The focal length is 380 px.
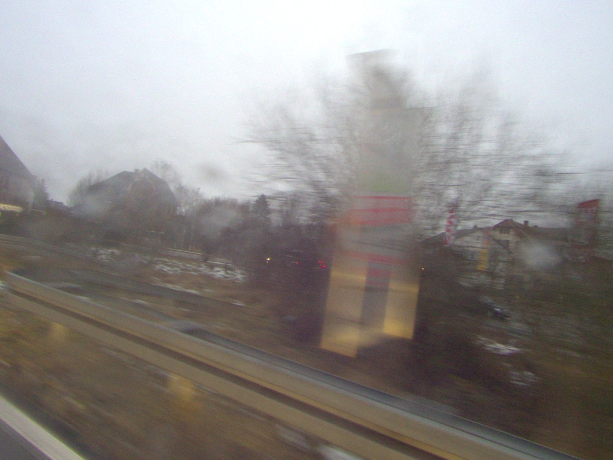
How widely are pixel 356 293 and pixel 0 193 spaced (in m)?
31.7

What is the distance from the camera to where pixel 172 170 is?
82.4 feet

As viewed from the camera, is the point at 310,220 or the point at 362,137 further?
the point at 310,220

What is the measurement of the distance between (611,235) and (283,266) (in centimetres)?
479

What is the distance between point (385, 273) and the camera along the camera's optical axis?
3.30 meters

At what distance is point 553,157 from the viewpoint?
4.09 metres

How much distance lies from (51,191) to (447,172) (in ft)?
97.9

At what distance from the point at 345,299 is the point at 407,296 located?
158 inches

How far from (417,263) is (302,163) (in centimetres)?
474

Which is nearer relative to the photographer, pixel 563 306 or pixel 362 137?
pixel 362 137

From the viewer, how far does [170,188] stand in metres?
24.5

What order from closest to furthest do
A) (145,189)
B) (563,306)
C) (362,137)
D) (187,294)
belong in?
1. (362,137)
2. (563,306)
3. (187,294)
4. (145,189)

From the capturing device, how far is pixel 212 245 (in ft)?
84.2

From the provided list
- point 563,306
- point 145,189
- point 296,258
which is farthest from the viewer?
point 145,189

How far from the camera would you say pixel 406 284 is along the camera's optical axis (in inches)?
142

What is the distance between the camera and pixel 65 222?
14635mm

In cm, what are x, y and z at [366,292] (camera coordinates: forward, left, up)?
(302, -48, -48)

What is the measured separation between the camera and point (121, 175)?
5731 cm

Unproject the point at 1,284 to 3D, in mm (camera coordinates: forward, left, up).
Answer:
(7526, 6122, -1047)

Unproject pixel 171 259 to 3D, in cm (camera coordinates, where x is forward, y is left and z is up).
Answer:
(2148, 769, -163)

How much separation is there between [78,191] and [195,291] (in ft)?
113

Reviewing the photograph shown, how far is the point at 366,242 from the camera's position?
2830 millimetres

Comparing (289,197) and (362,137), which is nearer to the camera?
(362,137)
